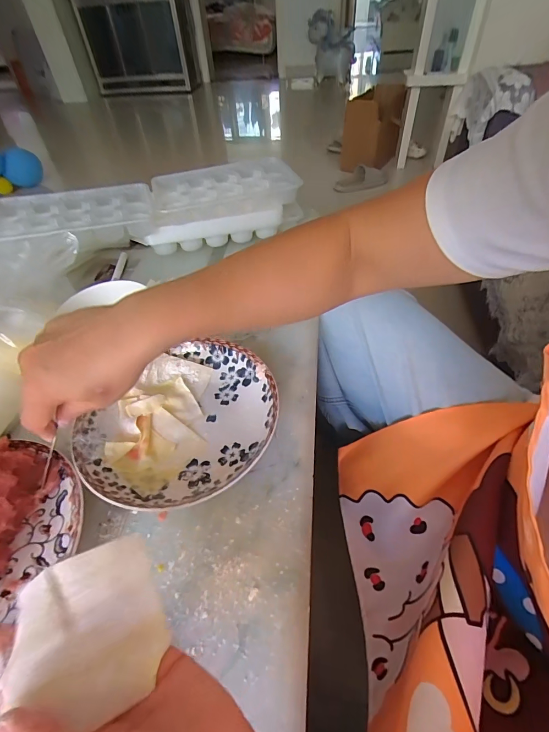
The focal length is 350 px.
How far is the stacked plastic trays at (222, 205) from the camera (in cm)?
57.6
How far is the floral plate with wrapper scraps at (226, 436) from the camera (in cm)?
36.3
